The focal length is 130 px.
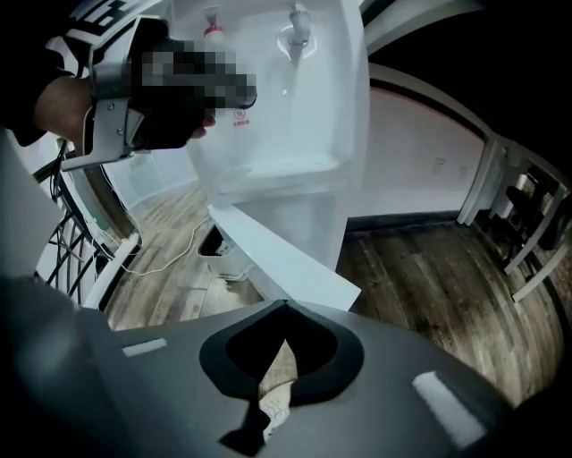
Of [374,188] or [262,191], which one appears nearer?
[262,191]

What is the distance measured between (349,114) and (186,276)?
887 mm

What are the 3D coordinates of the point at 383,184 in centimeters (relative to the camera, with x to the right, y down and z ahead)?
(43.2, -20.2, 50.8)

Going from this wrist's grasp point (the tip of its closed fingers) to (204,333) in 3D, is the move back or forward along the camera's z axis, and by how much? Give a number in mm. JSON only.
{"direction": "back", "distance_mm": 53}

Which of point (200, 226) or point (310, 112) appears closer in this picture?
point (310, 112)

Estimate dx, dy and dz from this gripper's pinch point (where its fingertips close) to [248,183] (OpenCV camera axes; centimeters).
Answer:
(-5.6, -13.0, 10.8)

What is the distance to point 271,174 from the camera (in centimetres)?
20.1

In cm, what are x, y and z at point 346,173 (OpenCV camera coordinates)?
(10.2, -9.6, 20.9)

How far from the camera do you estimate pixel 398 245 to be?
22.85 inches

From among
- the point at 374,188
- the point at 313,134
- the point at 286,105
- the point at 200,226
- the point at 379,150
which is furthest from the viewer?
the point at 200,226

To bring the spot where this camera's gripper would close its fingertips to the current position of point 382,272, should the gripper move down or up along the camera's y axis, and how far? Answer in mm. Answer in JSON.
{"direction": "down", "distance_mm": 131}

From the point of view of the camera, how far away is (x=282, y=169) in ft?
0.650

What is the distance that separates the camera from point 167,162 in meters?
1.443

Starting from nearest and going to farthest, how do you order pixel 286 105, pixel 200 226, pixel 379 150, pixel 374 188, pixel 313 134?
pixel 286 105 < pixel 313 134 < pixel 379 150 < pixel 374 188 < pixel 200 226

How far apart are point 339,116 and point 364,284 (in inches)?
21.92

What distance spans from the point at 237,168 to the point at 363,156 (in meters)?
0.218

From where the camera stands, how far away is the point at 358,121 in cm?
15.4

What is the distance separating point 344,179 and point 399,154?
46.6cm

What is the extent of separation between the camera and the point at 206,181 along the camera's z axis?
217 mm

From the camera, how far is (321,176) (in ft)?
0.659

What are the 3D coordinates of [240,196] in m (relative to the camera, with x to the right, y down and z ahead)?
(-0.082, -0.061, 0.233)

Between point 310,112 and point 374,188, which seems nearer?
point 310,112

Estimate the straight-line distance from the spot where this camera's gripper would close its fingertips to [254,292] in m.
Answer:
0.482

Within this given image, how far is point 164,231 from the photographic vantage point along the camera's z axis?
3.173 feet

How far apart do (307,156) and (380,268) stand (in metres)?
0.567

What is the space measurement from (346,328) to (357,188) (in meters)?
0.240

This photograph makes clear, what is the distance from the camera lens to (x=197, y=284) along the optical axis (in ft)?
1.881
